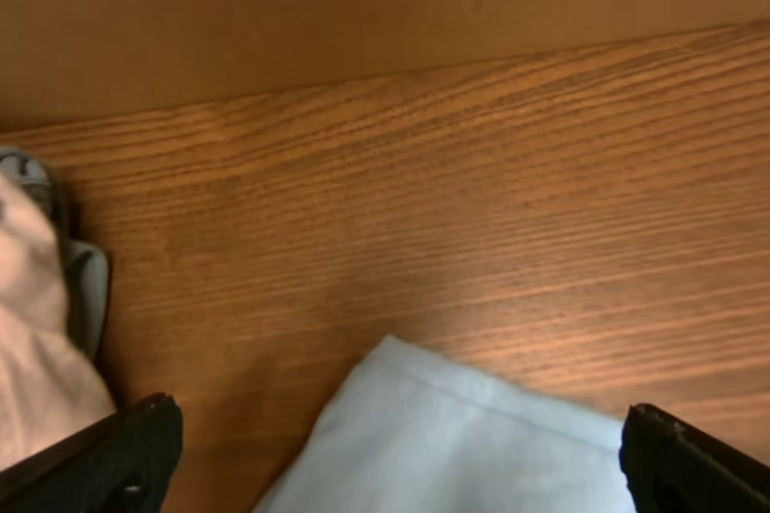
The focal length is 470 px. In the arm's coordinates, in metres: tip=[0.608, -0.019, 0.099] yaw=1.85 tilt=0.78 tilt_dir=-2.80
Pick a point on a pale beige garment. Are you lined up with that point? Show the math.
Pale beige garment: at (27, 394)
Spot straight below the gripper: (416, 415)
Gap right in the image ≈ -0.123 m
Gap up in the image ≈ 0.005 m
Image right, in the arm's axes = (cos(yaw), sin(yaw)) = (cos(1.85), sin(1.85)) = (-0.276, 0.961)
Image up, in the arm's axes = (-sin(yaw), cos(yaw)) = (-0.961, -0.276)
Move = gap right × image right + gap up × image up = -0.123 × (-0.276, 0.961) + 0.005 × (-0.961, -0.276) = (0.029, -0.120) m
Goal = tip + move = (0.608, -0.019) + (0.029, -0.120) = (0.637, -0.139) m
Distance to move = √(0.029² + (-0.120)²) = 0.123 m
Lined up (within 0.02 m)? 0.123 ≥ 0.02, so no
